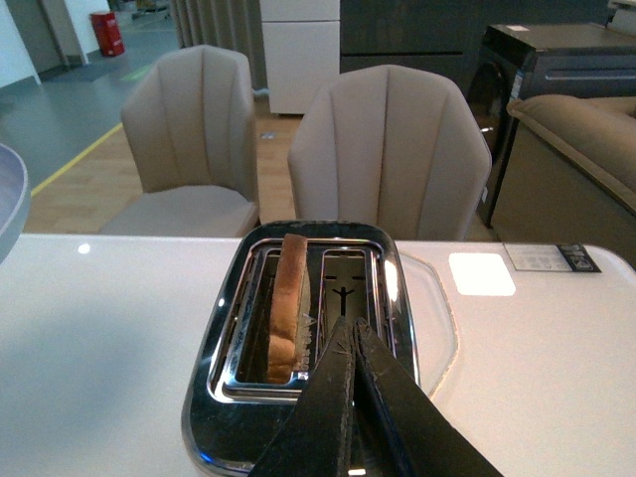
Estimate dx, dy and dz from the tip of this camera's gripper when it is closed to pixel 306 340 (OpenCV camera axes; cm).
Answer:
(-1.6, 4.7, 18.1)

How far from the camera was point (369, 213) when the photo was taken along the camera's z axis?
1.147 m

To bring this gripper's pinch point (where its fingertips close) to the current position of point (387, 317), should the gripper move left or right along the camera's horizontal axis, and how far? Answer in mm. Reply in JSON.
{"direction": "right", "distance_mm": 45}

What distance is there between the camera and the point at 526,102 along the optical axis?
1567mm

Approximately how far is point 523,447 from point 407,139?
2.627 feet

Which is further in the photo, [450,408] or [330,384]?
[450,408]

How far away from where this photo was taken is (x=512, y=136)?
174.7 cm

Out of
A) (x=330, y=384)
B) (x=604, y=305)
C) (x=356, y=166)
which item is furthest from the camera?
(x=356, y=166)

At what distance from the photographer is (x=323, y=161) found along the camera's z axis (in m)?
1.030

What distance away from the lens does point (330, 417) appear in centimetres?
6.6

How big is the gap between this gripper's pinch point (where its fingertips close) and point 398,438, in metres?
0.039

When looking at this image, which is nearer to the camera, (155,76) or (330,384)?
(330,384)

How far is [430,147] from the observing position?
1.031 meters

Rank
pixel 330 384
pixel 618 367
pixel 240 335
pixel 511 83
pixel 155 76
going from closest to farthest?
pixel 330 384
pixel 240 335
pixel 618 367
pixel 155 76
pixel 511 83

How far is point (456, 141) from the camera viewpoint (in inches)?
38.73

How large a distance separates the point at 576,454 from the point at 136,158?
1402 mm

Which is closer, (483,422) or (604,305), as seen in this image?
(483,422)

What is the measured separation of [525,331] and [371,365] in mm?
535

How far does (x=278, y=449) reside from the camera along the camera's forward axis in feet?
0.197

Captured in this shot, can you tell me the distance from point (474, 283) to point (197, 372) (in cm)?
47.0

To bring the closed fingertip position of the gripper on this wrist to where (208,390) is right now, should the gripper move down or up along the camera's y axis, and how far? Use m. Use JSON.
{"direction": "down", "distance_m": 0.072}

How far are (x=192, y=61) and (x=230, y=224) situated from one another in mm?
546

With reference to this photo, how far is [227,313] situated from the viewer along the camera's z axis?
307 mm

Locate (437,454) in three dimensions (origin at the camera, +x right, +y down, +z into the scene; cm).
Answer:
(1.8, 3.2, 5.9)

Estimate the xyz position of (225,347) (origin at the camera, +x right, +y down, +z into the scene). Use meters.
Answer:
(-0.066, 0.074, 0.280)

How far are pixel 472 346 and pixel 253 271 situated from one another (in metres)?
0.322

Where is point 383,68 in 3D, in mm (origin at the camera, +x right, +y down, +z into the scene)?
(171, -459, 1032)
